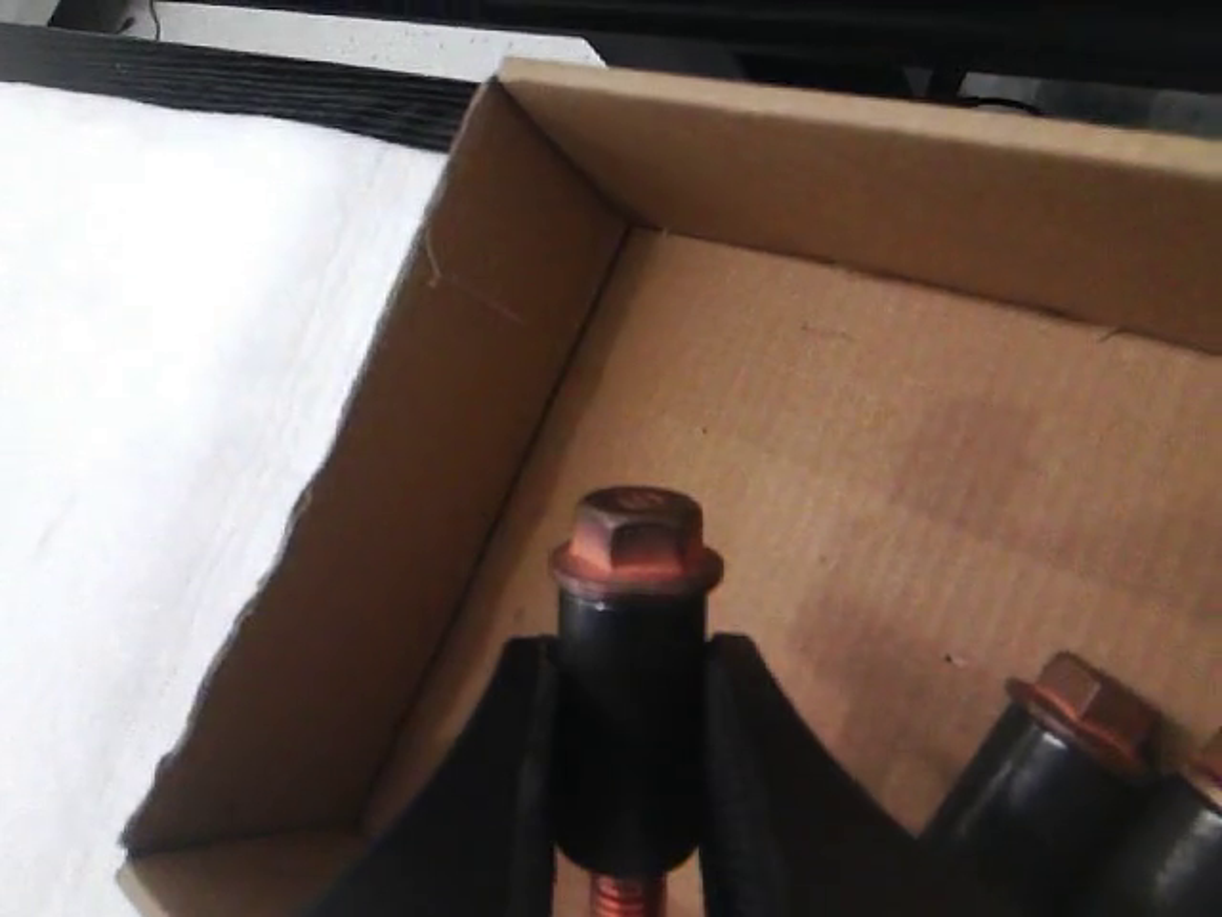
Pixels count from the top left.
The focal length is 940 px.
> Compared to the white cloth located at 201,266, is the rusty bolt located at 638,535 more to the left or to the right in this photo?
A) left B) right
B) right
> If the gripper picked up the white cloth located at 201,266, would it bring it closer to the camera or farther from the camera to place it at the rusty bolt?
A) farther B) closer
B) closer
> Could you check if the rusty bolt is to the left or right of the cardboard box located at 913,335 in this image?
A) left B) right
A) left
> Does the rusty bolt come in narrower than 3 centimetres?
A) Yes B) No
A) Yes
> Taking the white cloth located at 201,266 as the starting point, is the rusty bolt up or down in the frame?
A) up B) down
B) down
> hey, quick one: if someone slid the cardboard box located at 913,335 over to the rusty bolt, would it be getting closer to the camera or farther from it?
A) farther B) closer
B) closer
> In this photo, which way must the cardboard box located at 913,335 travel vertically to reach the rusty bolt: up or down?
A) up B) down
B) down
